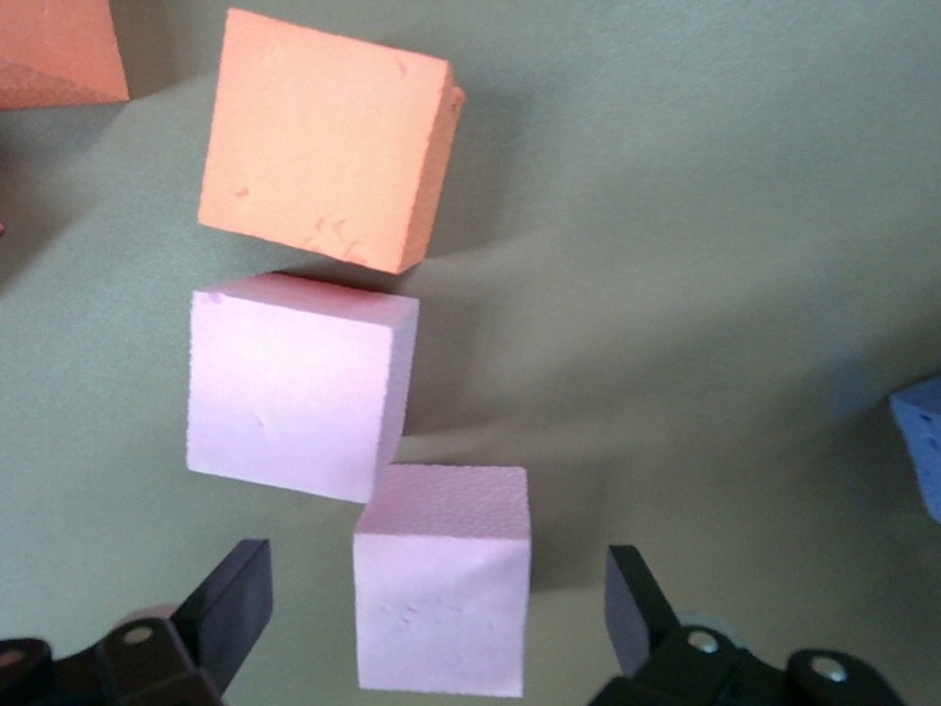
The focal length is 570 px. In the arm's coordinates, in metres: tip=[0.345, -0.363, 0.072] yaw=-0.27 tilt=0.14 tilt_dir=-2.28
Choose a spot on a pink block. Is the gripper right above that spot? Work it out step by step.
Pink block: pixel (443, 547)
Going straight down, the gripper lands at: (449, 522)
Offset right in the picture: about -0.001 m
Offset up in the picture: about -0.005 m
Picture right, in the arm's axes = (cos(yaw), sin(yaw)) = (cos(-0.27), sin(-0.27)) = (0.964, -0.267)
Picture up, in the arm's axes = (-sin(yaw), cos(yaw)) = (0.267, 0.964)
Move = offset right * picture right + offset up * picture up = -0.001 * (0.964, -0.267) + (-0.005) * (0.267, 0.964) = (-0.002, -0.005) m
Goal = tip + move = (0.345, -0.363) + (-0.002, -0.005) = (0.343, -0.368) m
Length of the move = sqrt((-0.002)^2 + (-0.005)^2) = 0.005 m
Lined up (within 0.02 m)? 0.005 < 0.02, so yes
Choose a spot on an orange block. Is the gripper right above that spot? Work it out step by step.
Orange block: pixel (334, 125)
Going straight down, the gripper lands at: (449, 522)
Offset right in the picture: about -0.027 m
Offset up in the picture: about 0.126 m
Picture right, in the arm's axes = (cos(yaw), sin(yaw)) = (cos(-0.27), sin(-0.27)) = (0.964, -0.267)
Picture up, in the arm's axes = (-sin(yaw), cos(yaw)) = (0.267, 0.964)
Move = offset right * picture right + offset up * picture up = -0.027 * (0.964, -0.267) + 0.126 * (0.267, 0.964) = (0.008, 0.129) m
Goal = tip + move = (0.345, -0.363) + (0.008, 0.129) = (0.353, -0.234) m
Length of the move = sqrt(0.008^2 + 0.129^2) = 0.129 m
Lined up (within 0.02 m)? 0.129 >= 0.02, so no
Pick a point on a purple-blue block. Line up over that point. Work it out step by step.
Purple-blue block: pixel (916, 405)
Going straight down, the gripper lands at: (449, 522)
Offset right in the picture: about 0.175 m
Offset up in the picture: about 0.030 m
Picture right, in the arm's axes = (cos(yaw), sin(yaw)) = (cos(-0.27), sin(-0.27)) = (0.964, -0.267)
Picture up, in the arm's axes = (-sin(yaw), cos(yaw)) = (0.267, 0.964)
Move = offset right * picture right + offset up * picture up = 0.175 * (0.964, -0.267) + 0.030 * (0.267, 0.964) = (0.177, -0.018) m
Goal = tip + move = (0.345, -0.363) + (0.177, -0.018) = (0.522, -0.381) m
Length of the move = sqrt(0.177^2 + (-0.018)^2) = 0.178 m
Lined up to begin with (within 0.02 m)? 0.178 >= 0.02, so no
